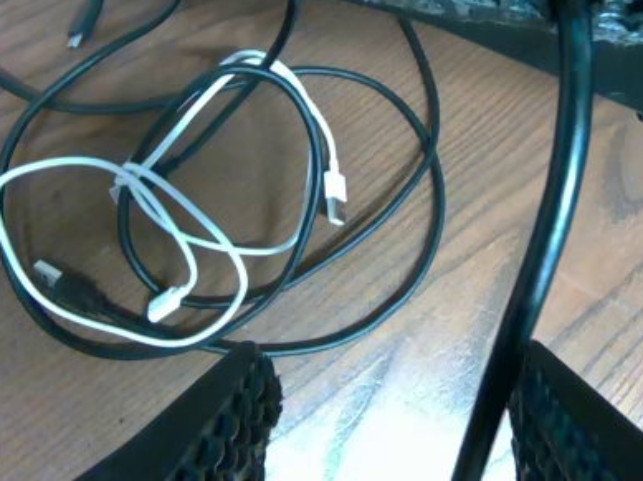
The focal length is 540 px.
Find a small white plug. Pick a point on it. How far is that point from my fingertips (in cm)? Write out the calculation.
Where the fingertips would meet: pixel (386, 373), depth ≈ 9.5 cm
Small white plug: pixel (164, 304), depth ≈ 24.7 cm
Forward = object depth - fingertip depth = 24.7 - 9.5 = 15.2 cm
Right of the fingertips ≈ -10.4 cm
Down from the fingertips ≈ 2.2 cm
Total distance = √(forward² + right² + down²) = √(15.2² + (-10.4)² + 2.2²) = 18.5 cm
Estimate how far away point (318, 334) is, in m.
0.263
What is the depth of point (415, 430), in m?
0.260
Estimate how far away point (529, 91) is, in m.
0.324
